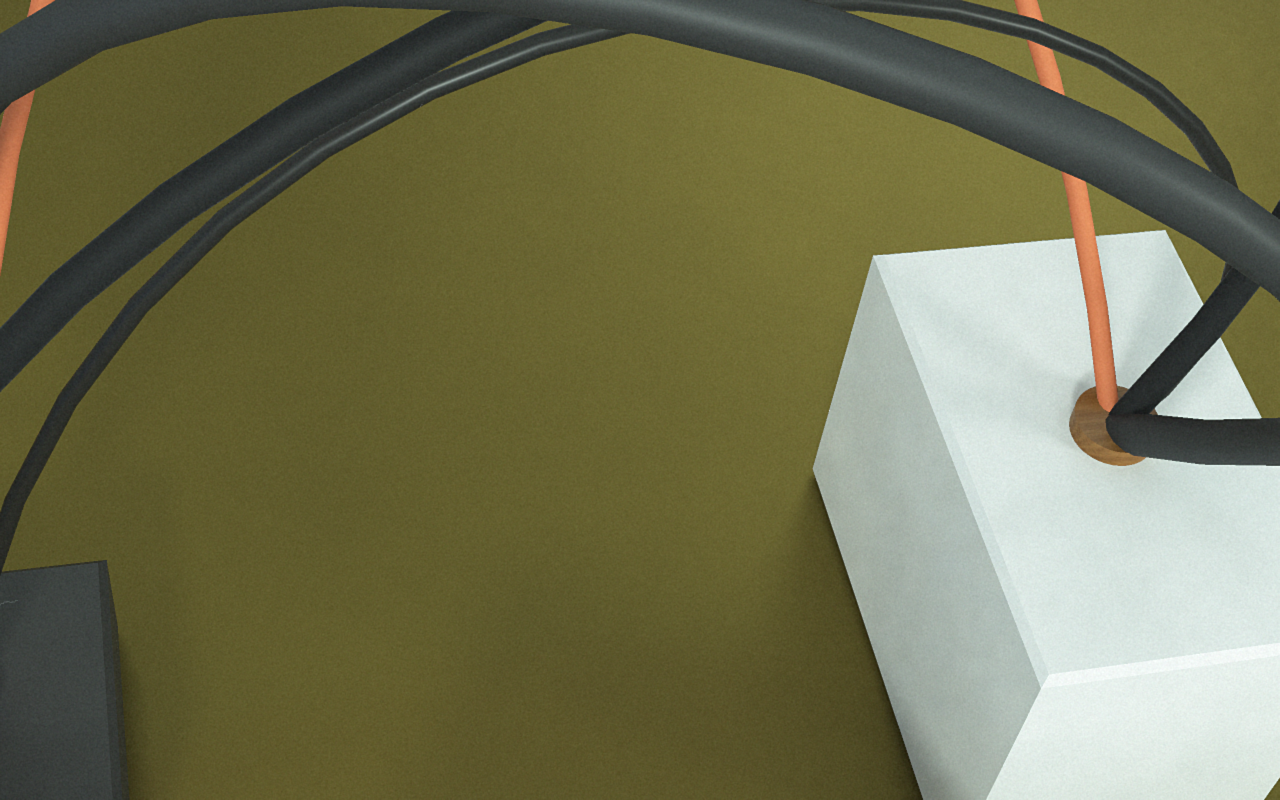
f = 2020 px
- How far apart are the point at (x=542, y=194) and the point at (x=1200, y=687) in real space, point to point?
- 277 mm
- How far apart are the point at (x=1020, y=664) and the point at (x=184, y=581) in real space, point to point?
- 223 mm
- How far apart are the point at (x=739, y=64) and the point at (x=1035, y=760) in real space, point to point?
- 306 mm
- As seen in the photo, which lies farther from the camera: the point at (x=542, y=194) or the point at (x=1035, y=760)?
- the point at (x=542, y=194)
